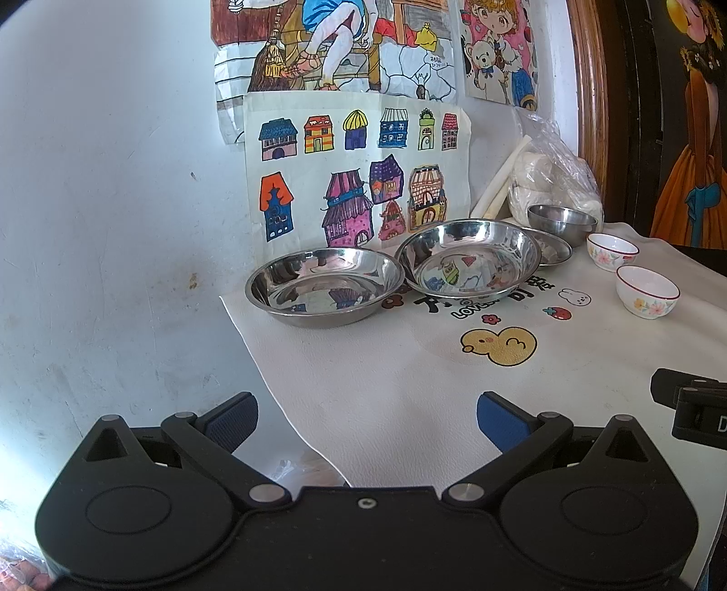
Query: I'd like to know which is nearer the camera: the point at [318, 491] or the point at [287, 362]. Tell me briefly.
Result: the point at [318, 491]
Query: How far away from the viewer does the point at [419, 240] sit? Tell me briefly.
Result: The point at [419, 240] sits about 15.9 in away.
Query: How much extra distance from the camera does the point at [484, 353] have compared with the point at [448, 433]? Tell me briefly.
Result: I'd say 2.7 in.
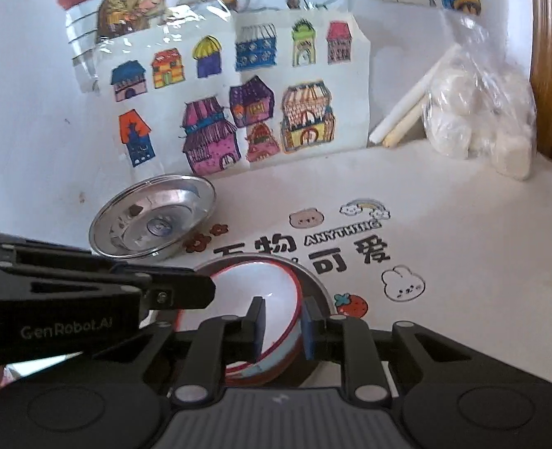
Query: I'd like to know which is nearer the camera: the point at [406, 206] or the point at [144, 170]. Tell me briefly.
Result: the point at [406, 206]
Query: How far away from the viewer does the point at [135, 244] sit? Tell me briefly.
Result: The point at [135, 244] sits about 13.0 in away.
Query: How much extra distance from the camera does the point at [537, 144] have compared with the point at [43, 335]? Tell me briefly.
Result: I'd say 14.1 in.
